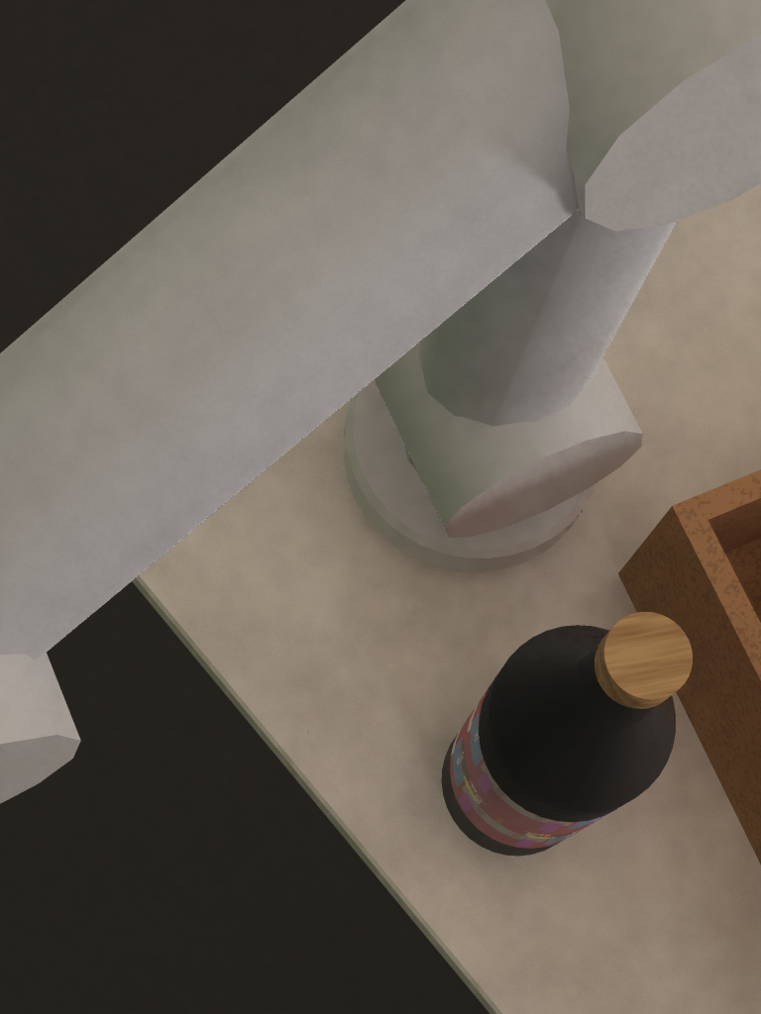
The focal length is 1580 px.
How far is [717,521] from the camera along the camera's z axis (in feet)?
2.469

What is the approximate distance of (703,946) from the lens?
2.609 feet

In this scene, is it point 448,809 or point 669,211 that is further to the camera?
point 448,809

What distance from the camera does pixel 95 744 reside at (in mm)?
1736

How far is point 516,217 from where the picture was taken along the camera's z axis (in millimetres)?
455

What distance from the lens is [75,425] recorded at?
0.459m

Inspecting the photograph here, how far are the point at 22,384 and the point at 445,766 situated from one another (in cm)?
39.6

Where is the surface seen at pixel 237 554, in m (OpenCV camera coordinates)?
(-0.076, 0.025, 0.841)

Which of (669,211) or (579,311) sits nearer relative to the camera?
(669,211)

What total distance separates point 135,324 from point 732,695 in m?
0.410

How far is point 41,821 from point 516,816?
1128mm

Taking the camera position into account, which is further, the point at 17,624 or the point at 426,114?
the point at 17,624

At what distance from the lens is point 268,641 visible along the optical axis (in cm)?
82.8

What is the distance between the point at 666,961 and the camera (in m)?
0.792

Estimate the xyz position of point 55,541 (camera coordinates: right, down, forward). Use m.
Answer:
(-0.096, 0.010, 0.466)

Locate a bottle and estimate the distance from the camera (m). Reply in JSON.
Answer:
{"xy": [567, 733], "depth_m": 0.593}

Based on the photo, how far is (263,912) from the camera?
1693 mm

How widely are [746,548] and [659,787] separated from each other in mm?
141
